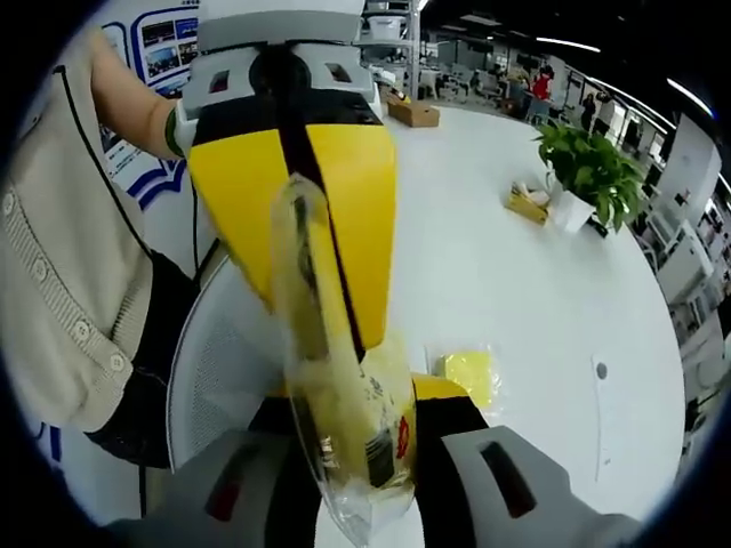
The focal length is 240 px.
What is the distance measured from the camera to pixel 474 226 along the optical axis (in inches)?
21.62

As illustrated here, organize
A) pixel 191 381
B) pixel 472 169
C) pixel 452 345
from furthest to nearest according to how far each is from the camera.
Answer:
pixel 472 169 → pixel 452 345 → pixel 191 381

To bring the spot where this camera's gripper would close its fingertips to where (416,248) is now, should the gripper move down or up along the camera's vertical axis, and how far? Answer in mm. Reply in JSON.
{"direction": "up", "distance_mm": 103}

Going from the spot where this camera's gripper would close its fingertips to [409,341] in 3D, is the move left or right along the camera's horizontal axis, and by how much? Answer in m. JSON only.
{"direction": "right", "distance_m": 0.058}

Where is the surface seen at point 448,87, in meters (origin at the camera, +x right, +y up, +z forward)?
(1.814, 4.118, 4.035)

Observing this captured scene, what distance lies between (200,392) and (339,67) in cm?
36.3

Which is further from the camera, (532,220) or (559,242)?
(532,220)

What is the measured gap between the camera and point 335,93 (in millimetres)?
67

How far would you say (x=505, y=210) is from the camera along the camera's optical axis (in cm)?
58.9

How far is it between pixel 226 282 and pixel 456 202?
577 mm

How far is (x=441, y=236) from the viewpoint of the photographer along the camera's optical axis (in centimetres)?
53.1

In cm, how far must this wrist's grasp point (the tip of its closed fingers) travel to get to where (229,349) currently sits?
28.1

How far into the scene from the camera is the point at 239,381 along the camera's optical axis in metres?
0.300

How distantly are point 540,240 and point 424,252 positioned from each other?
34.1cm

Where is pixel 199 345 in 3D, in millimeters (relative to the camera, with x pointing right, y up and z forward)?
(-225, -100, 254)

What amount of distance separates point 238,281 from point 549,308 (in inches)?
22.97

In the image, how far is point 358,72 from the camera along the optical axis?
7.3 centimetres

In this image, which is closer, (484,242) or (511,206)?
(484,242)

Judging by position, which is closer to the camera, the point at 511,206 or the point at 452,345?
the point at 452,345

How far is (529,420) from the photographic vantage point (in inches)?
10.70

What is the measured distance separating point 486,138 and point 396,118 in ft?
1.565

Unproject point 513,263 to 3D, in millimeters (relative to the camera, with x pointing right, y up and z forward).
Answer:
(330, 17, 474)

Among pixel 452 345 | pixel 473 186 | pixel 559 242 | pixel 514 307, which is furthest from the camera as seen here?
pixel 473 186

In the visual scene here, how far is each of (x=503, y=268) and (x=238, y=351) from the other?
1.733 ft

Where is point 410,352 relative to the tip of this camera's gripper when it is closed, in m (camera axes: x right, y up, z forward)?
(0.059, -0.078, 0.245)

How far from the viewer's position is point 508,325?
0.385 metres

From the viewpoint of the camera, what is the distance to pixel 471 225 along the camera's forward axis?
552mm
